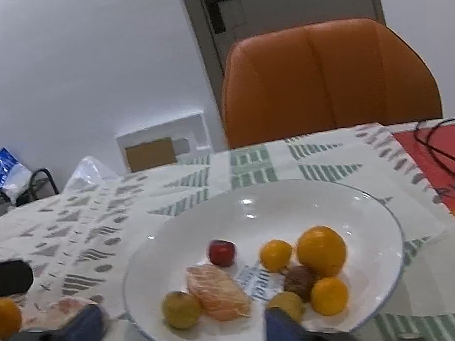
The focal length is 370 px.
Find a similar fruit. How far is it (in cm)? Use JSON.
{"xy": [275, 255], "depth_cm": 27.6}
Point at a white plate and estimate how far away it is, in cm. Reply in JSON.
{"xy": [250, 216], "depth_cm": 33.3}
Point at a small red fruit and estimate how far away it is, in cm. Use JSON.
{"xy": [220, 250], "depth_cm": 30.1}
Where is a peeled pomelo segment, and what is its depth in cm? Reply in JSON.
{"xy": [225, 302], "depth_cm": 24.8}
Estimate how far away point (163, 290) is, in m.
0.285
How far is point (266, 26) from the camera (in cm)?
146.5
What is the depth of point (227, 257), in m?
0.300
